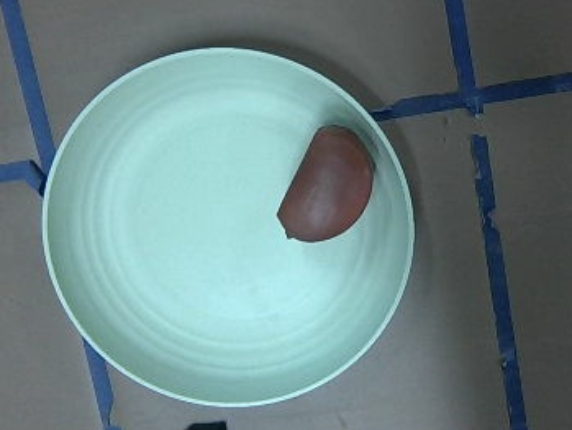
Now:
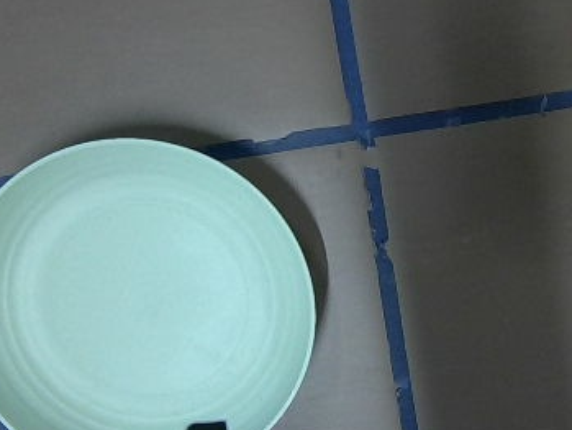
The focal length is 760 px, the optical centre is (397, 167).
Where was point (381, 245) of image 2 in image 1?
[487, 214]
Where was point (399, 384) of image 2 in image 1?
[504, 355]
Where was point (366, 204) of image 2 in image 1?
[473, 172]
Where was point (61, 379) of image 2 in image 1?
[166, 354]
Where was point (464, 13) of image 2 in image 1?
out of view
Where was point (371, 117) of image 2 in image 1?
[479, 83]
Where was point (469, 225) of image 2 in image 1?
out of view
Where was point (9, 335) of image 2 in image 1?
[114, 309]
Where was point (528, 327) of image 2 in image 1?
out of view
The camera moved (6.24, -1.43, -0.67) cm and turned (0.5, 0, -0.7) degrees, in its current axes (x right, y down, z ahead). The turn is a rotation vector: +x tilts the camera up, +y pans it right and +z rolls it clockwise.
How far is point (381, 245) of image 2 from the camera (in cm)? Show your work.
Same point in image 1: (487, 214)
Lens distortion: small
Without the rotation = (487, 214) rotated by (-0.5, 0, 0.7) degrees = (486, 222)
Shift in x = 486 - 381 = 105 px
Pixels from centre = 486 - 397 = 89 px
Depth = (focal length * move right - pixels from centre * move ahead) / shift = (760 * 6.24 - 89 * (-0.67)) / 105 = (4742.4 - (-59.63)) / 105 = 4802.03 / 105 = 45.7 cm
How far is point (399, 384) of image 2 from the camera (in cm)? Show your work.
Same point in image 1: (504, 355)
Lens distortion: small
Without the rotation = (504, 355) rotated by (-0.5, 0, 0.7) degrees = (502, 363)
Shift in x = 502 - 399 = 103 px
Pixels from centre = 502 - 397 = 105 px
Depth = (focal length * move right - pixels from centre * move ahead) / shift = (760 * 6.24 - 105 * (-0.67)) / 103 = (4742.4 - (-70.35)) / 103 = 4812.75 / 103 = 46.7 cm
